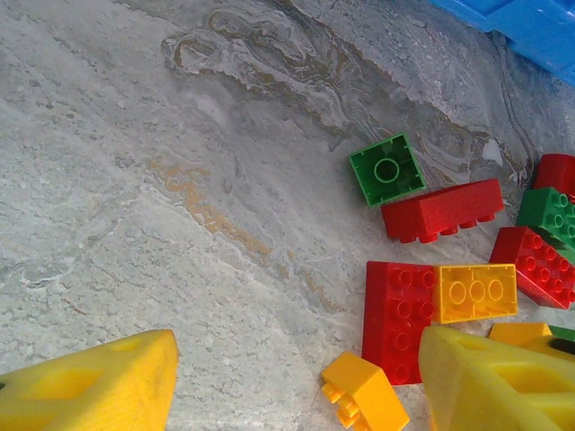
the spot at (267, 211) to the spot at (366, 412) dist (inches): 4.1
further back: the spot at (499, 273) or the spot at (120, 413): spot at (499, 273)
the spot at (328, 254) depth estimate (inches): 7.6
